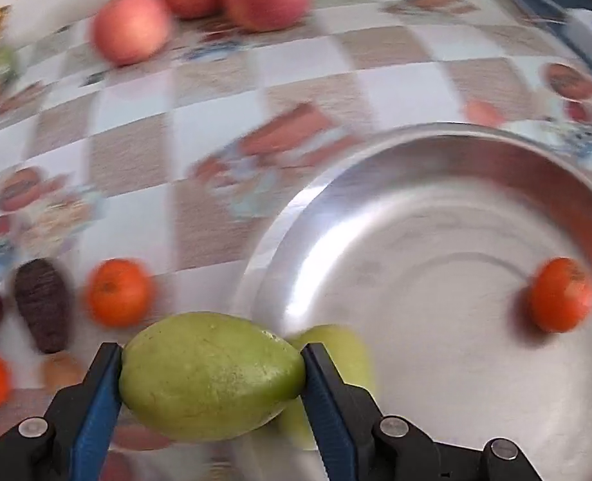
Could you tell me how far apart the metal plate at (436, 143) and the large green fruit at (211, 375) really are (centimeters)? 16.4 centimetres
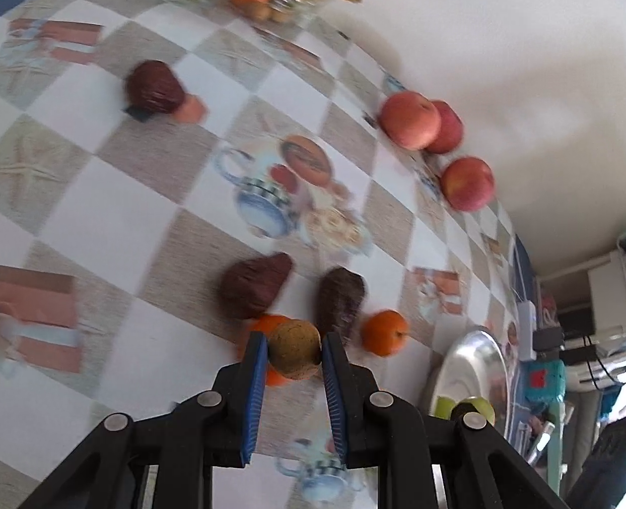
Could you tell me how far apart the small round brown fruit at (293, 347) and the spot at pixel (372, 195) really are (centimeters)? 19.6 centimetres
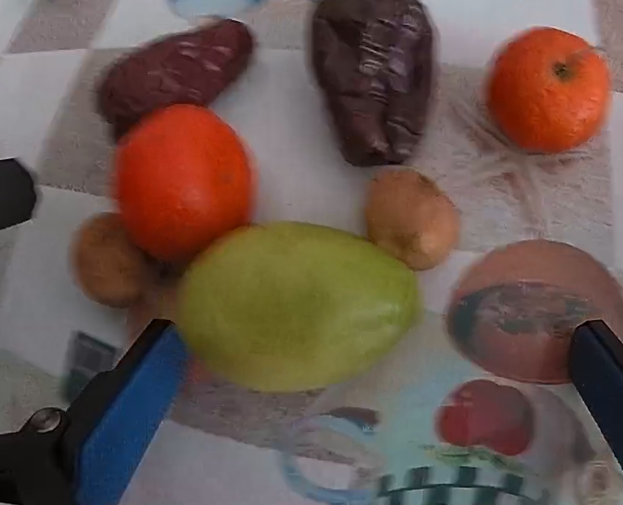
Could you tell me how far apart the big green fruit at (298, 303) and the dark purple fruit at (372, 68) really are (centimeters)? 6.3 centimetres
